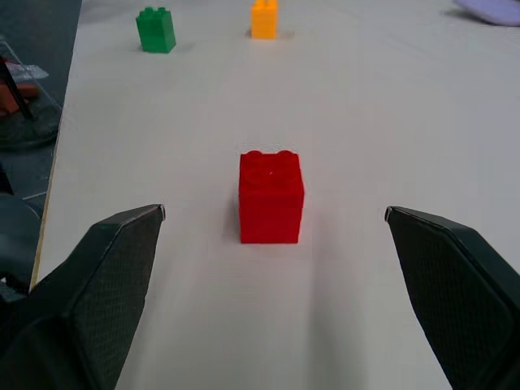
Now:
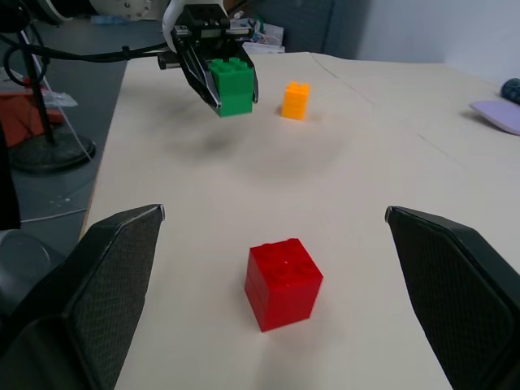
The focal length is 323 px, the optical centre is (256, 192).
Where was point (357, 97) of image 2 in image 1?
[333, 10]
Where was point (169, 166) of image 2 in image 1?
[134, 101]
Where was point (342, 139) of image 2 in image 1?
[318, 52]
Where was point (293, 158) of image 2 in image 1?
[266, 77]
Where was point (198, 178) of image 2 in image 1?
[166, 107]
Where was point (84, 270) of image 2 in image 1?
on the gripper
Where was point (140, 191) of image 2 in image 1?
[106, 128]
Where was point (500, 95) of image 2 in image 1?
out of view
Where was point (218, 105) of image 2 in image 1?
moved
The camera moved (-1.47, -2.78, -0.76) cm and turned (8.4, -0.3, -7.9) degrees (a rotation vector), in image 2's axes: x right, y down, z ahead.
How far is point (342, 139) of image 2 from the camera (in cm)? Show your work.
Match in image 1: (318, 52)
Lens distortion: small
Without the rotation = (318, 52) rotated by (-8.4, 0.3, 7.9) degrees = (331, 114)
Disparity in y = 114 − 139 = -25 px
Pixels from centre = 114 − 192 = -78 px
Depth = (focal length × move down − pixels from centre × move ahead) ÷ disparity = (323 × (-2.78) − (-78) × (-0.76)) ÷ (-25) = (-897.94 − 59.28) ÷ (-25) = -957.22 ÷ (-25) = 38.3 cm
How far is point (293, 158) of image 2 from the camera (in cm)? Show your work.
Match in image 1: (266, 77)
Lens distortion: small
Without the rotation = (266, 77) rotated by (-8.4, 0.3, 7.9) degrees = (279, 130)
Disparity in y = 130 − 158 = -28 px
Pixels from centre = 130 − 192 = -62 px
Depth = (focal length × move down − pixels from centre × move ahead) ÷ disparity = (323 × (-2.78) − (-62) × (-0.76)) ÷ (-28) = (-897.94 − 47.12) ÷ (-28) = -945.06 ÷ (-28) = 33.8 cm
